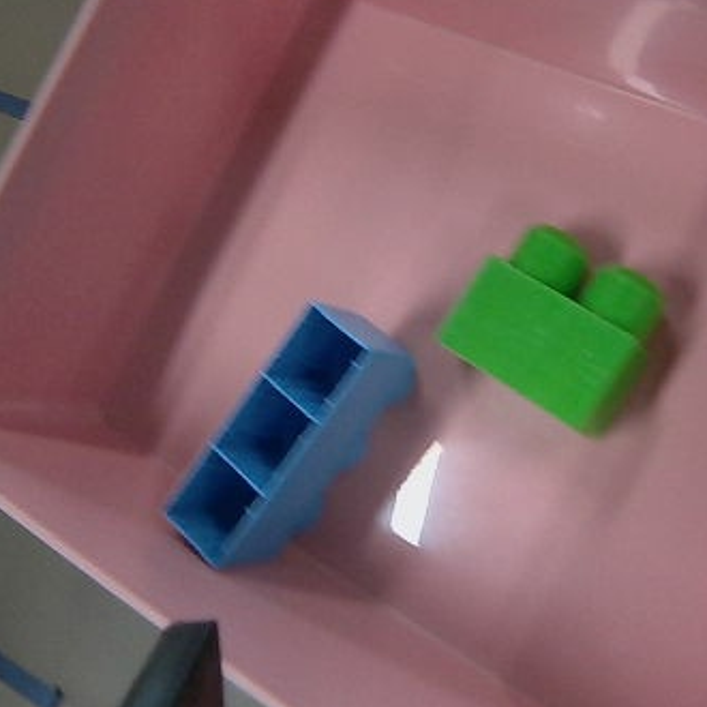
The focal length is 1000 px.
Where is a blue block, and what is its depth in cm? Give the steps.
Pixel: (301, 429)
Opposite edges: (241, 407), (334, 475)
Apparent size = sqrt((334 - 241)^2 + (475 - 407)^2) = 115 px
True size: about 4.4 cm
Distance = focal length * true size / apparent size = 1000 * 4.4 / 115 = 38.3 cm
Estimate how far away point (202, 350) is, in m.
0.44
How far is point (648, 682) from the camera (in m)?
0.34
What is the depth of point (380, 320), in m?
0.41
